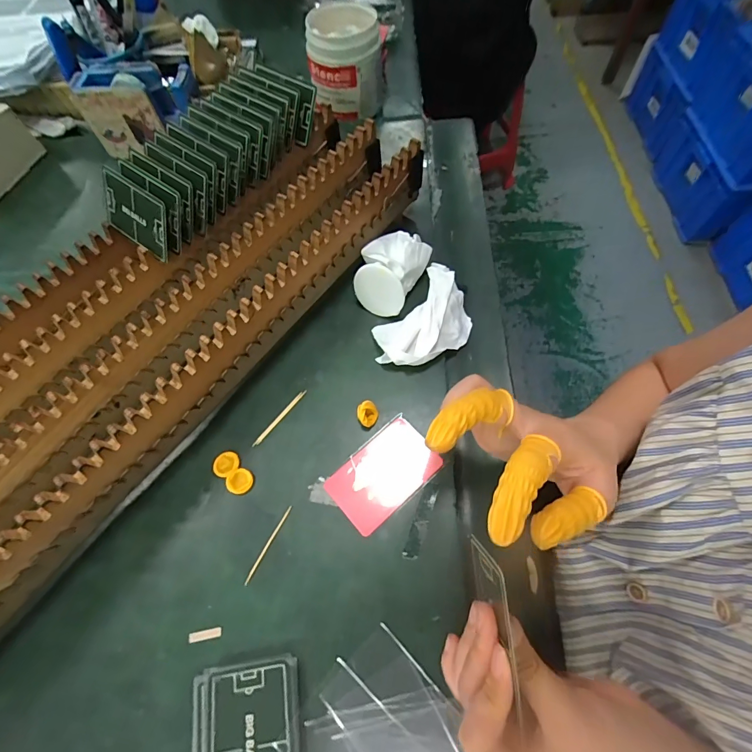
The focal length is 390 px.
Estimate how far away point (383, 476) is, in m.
0.313
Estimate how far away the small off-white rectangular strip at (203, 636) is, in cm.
27.5
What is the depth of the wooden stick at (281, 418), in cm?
34.0
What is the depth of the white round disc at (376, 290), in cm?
36.6
